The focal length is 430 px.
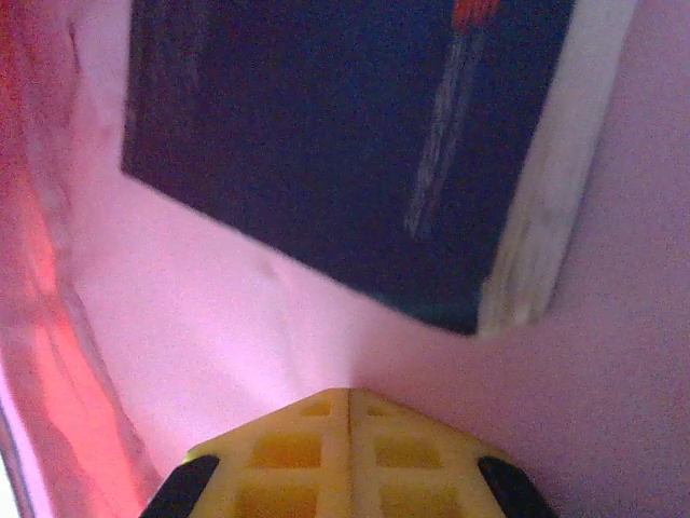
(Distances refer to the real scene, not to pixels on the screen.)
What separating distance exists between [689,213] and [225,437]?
0.073m

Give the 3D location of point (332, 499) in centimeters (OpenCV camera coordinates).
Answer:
(-0.1, 3.1, 5.4)

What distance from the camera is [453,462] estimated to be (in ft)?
0.207

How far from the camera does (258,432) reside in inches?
2.83

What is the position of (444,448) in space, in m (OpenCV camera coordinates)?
(0.016, 0.030, 0.067)

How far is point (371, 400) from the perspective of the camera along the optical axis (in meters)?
0.084

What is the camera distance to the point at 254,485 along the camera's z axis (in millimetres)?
59

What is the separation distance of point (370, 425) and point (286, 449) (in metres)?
0.015

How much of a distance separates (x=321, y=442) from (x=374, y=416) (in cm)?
1.3

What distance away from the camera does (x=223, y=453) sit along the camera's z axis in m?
0.065

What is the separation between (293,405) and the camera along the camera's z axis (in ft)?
0.270

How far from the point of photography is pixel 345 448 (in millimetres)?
66

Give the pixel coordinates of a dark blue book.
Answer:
[345, 140]

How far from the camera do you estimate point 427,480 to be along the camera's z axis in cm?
5.9
